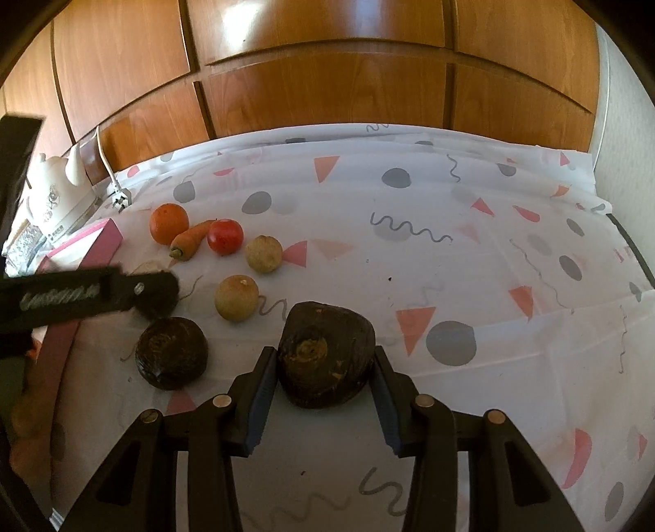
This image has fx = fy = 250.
Query: Edge to edge, how wide is the dark wrinkled fruit at pixel x=326, y=348? (in cm) Use a full sentence.
Result: The breadth of the dark wrinkled fruit at pixel x=326, y=348 is about 4.1 centimetres.
Query: Hey, which is nearer the camera, the carrot at pixel x=185, y=244 or the patterned cloth? Use a full sentence.
Result: Comparing the carrot at pixel x=185, y=244 and the patterned cloth, the smaller distance from the camera belongs to the patterned cloth.
Query: From the camera's point of view, is the dark wrinkled fruit at pixel x=326, y=348 or the tomato farther away? Use a full sentence.
Result: Of the pair the tomato and the dark wrinkled fruit at pixel x=326, y=348, the one farther out is the tomato.
